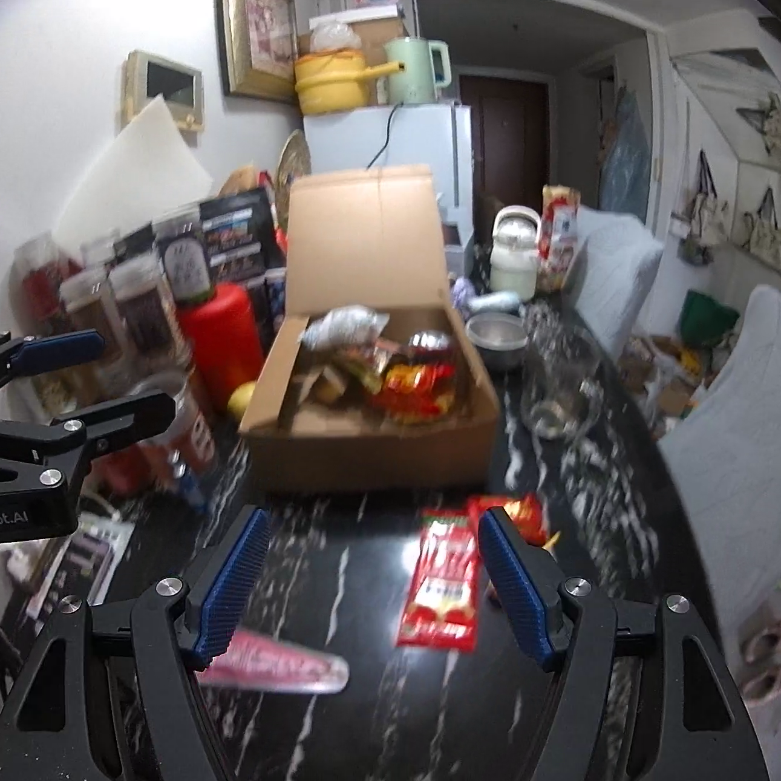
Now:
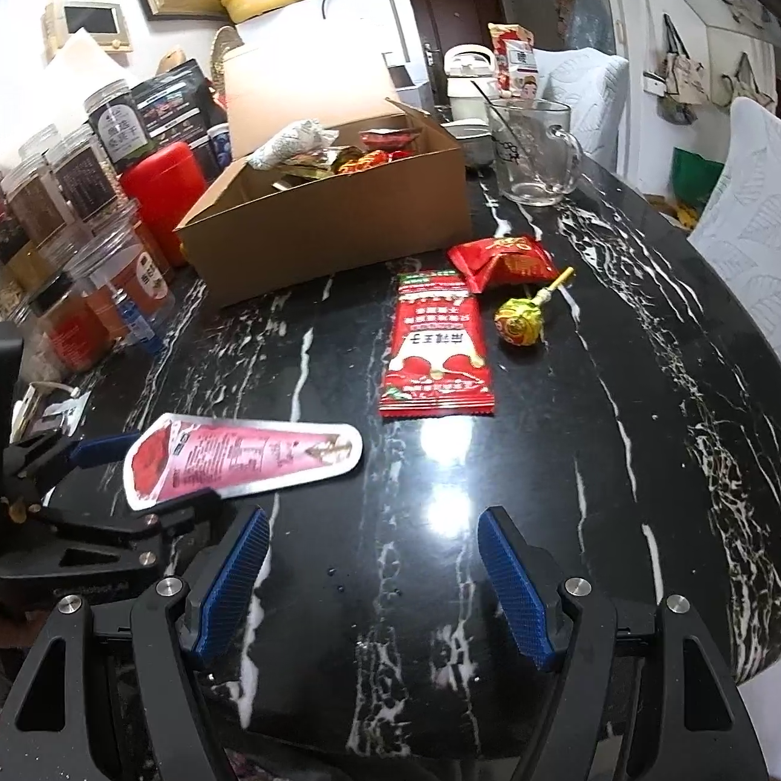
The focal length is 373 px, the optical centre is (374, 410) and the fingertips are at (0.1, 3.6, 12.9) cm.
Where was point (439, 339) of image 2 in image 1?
[447, 588]
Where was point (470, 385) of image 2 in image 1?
[462, 629]
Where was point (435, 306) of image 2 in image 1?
[448, 557]
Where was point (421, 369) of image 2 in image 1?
[430, 615]
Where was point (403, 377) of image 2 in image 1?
[416, 617]
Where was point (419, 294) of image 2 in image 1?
[437, 543]
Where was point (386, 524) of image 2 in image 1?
[392, 715]
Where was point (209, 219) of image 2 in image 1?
[270, 437]
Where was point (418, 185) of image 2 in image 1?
[453, 444]
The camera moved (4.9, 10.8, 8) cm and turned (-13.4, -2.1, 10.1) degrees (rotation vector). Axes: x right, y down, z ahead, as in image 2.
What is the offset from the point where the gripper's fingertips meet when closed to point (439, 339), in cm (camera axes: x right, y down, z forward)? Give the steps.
Same point in image 1: (447, 588)
Lens distortion: too large to triangulate
Estimated depth: about 21.4 cm
Right of the camera = (x - centre x) * depth / focal length = (439 - 374) * 21.4 / 373 = 3.7 cm
Down from the camera = (y - centre y) * depth / focal length = (339 - 410) * 21.4 / 373 = -4.1 cm
Offset = (right, down, depth) - fingertips = (3.7, -4.1, 21.4) - (0.1, 3.6, 12.9) = (3.6, -7.7, 8.5) cm
Between the fingers? no
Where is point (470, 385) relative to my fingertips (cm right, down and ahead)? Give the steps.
Same point in image 1: (462, 629)
Lens distortion: too large to triangulate
Estimated depth: about 19.4 cm
Right of the camera: about 5.2 cm
Down from the camera: about -1.4 cm
Offset = (right, down, depth) - fingertips = (5.2, -1.4, 19.4) - (0.1, 3.6, 12.9) = (5.1, -5.0, 6.5) cm
Between the fingers? no
